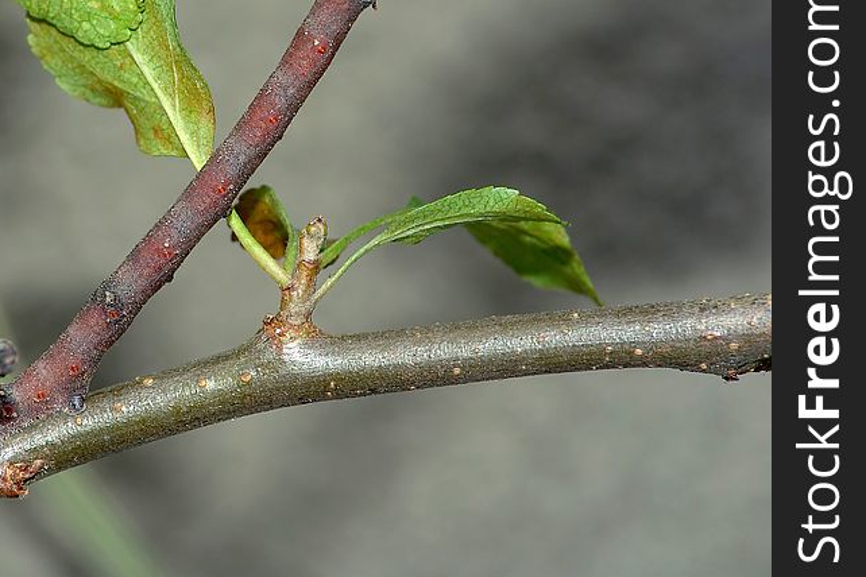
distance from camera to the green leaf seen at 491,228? 0.119 metres
